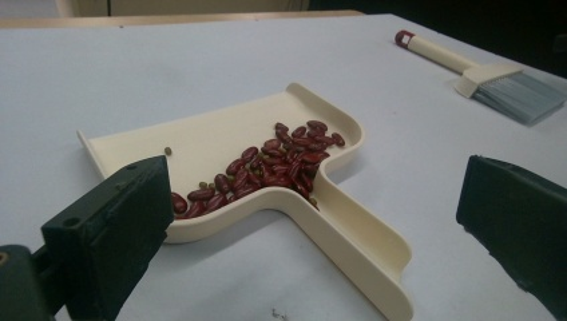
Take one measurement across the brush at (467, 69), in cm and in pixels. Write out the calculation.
Actual size ≈ 24.3 cm
Edges: (396, 36), (552, 110)
Size in pixels = sqrt((552 - 396)^2 + (110 - 36)^2) = 173 px
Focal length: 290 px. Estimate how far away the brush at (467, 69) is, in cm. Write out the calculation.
Depth = focal length * actual size / size in pixels = 290 * 24.3 / 173 = 40.7 cm
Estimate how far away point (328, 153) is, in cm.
21.6
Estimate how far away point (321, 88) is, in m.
0.308
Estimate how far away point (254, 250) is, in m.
0.149
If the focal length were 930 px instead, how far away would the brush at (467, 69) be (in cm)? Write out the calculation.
Depth = focal length * actual size / size in pixels = 930 * 24.3 / 173 = 130.6 cm
